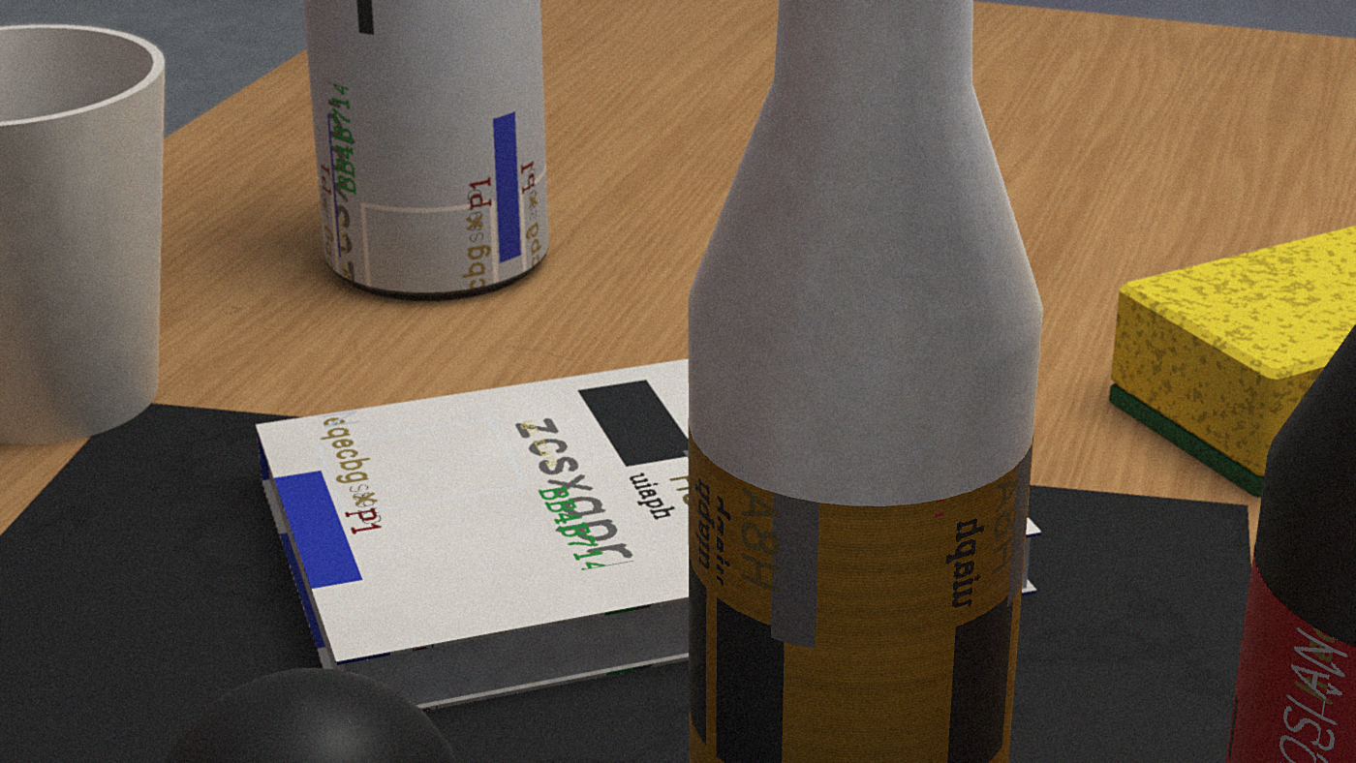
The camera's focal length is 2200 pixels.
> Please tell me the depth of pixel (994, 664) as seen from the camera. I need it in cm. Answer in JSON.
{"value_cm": 38.4}
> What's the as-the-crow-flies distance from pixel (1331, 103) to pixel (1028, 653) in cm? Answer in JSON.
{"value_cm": 41.9}
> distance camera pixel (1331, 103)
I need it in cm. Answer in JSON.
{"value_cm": 86.2}
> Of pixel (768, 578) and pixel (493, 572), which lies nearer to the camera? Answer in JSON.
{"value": "pixel (768, 578)"}
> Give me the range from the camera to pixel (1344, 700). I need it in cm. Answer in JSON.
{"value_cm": 34.3}
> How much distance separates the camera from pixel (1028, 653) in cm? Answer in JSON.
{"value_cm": 52.2}
